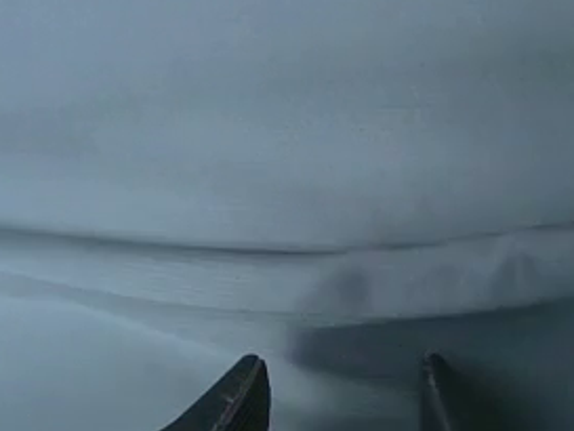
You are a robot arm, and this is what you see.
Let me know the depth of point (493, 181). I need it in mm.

133 mm or so.

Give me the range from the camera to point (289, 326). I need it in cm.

Depth: 15.7 cm.

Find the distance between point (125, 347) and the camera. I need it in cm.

Point (125, 347) sits about 18.3 cm away.

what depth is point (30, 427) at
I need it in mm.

202 mm or so.

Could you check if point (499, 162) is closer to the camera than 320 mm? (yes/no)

Yes

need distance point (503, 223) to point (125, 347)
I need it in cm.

The distance is about 9.1 cm.

